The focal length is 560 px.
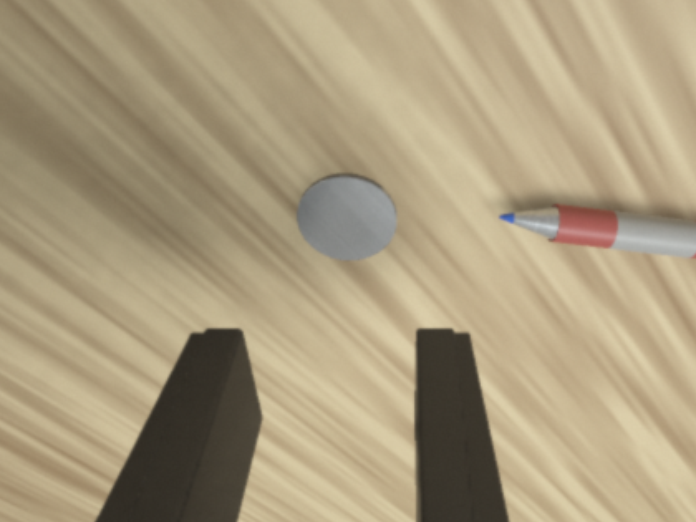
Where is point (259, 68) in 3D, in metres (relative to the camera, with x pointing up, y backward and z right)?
(0.036, -0.106, -0.016)

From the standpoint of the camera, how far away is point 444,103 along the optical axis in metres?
0.11

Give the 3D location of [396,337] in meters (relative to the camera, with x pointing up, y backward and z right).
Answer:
(-0.020, -0.146, 0.013)

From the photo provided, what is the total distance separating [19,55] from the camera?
109 millimetres

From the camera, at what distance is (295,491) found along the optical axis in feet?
0.63

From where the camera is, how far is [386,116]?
0.11 metres

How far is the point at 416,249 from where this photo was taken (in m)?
0.13

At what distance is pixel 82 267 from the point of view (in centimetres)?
13.9

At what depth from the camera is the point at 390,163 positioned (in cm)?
11.6

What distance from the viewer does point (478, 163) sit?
0.373ft

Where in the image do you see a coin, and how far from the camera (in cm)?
[347,216], 12.2 cm
